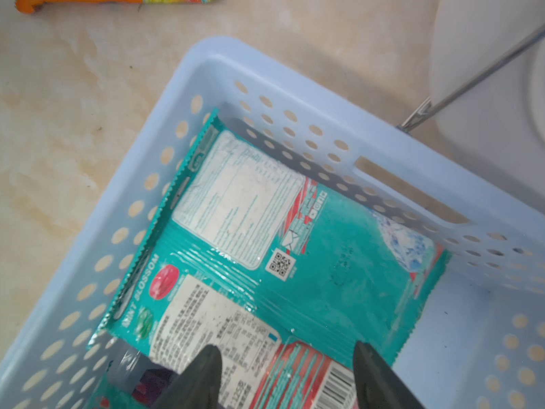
sensor-to-point column 254, row 322 distance: 0.11 meters
excess range of point column 251, row 23 relative to point column 249, row 109: 0.07 meters
dist point column 254, row 322 to point column 323, row 394: 0.05 meters
depth reading for point column 280, row 337: 0.11 meters
measured depth of point column 323, row 394: 0.11 meters
